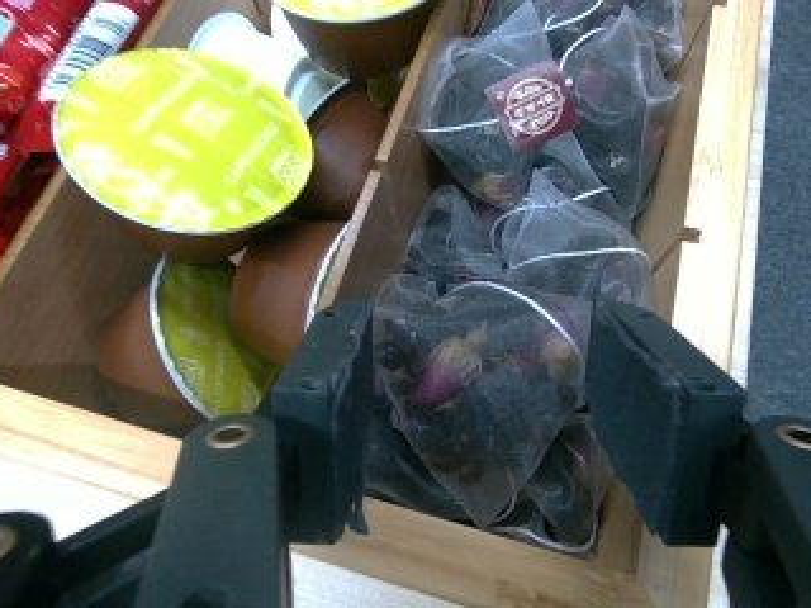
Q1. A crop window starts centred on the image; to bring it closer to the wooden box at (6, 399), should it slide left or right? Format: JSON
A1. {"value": "left"}

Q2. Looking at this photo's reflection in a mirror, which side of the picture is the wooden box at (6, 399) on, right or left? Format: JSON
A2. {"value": "right"}

